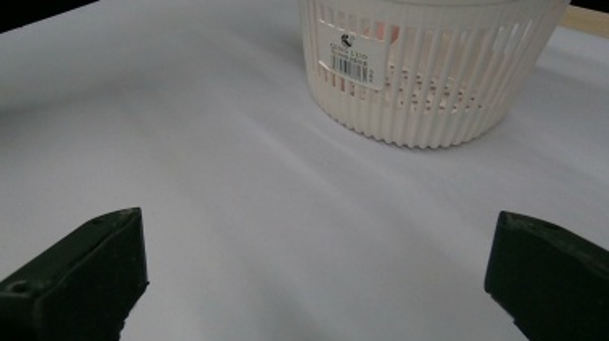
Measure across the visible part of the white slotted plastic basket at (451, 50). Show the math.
Real size ≈ 13.4 cm
Opposite edges: (308, 73), (527, 73)
Size in the image = 527 - 308 = 219 px
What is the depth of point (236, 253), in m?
0.20
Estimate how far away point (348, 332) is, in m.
0.16
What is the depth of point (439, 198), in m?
0.21
